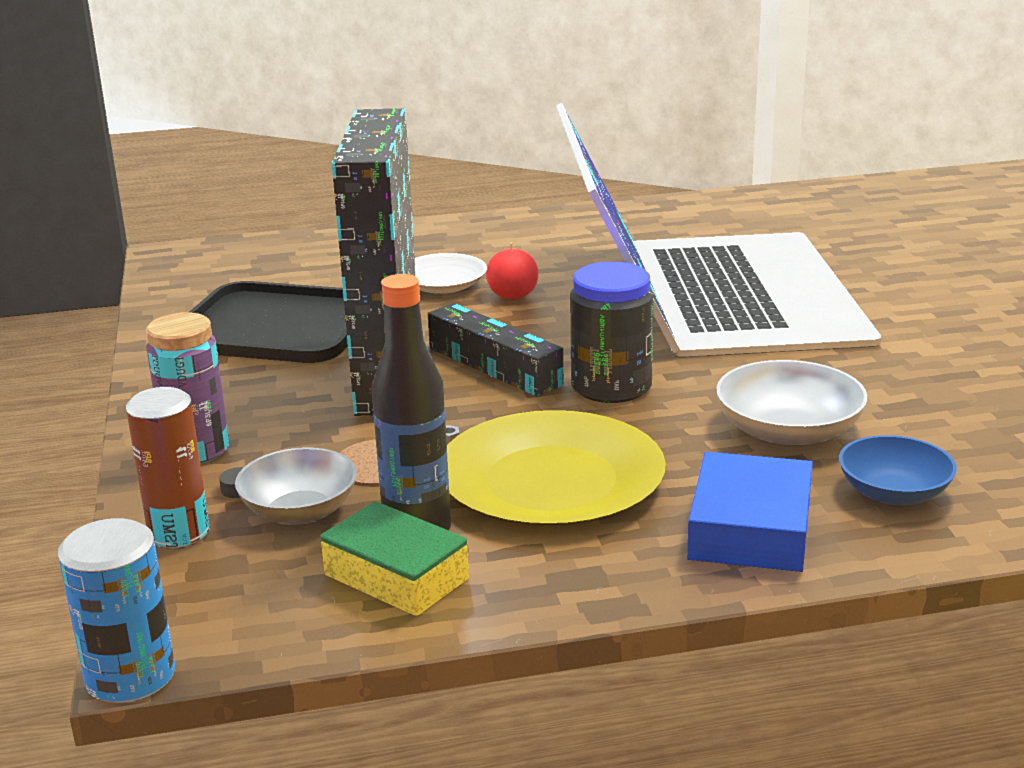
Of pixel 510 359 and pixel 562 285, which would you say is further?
pixel 562 285

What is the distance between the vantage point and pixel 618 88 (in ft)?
15.321

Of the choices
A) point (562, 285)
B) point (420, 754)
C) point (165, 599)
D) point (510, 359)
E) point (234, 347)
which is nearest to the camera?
point (165, 599)

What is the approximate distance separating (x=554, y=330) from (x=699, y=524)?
0.493 m

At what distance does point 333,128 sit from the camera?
5283 mm

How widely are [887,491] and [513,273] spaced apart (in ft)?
1.942

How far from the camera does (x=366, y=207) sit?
51.52 inches

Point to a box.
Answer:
(496,349)

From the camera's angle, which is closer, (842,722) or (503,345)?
(503,345)

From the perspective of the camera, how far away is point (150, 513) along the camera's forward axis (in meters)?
1.177

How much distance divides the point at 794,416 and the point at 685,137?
3.384 metres

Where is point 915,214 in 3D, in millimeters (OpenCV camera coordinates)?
(555, -233, 1901)

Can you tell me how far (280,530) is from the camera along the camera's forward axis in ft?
3.987

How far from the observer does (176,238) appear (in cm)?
440.8

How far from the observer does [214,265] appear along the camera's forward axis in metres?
1.803

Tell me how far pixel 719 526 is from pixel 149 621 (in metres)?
0.456

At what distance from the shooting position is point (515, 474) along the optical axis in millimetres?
1283

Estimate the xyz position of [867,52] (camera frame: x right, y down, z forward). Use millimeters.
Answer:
(1089, -1016, 4239)
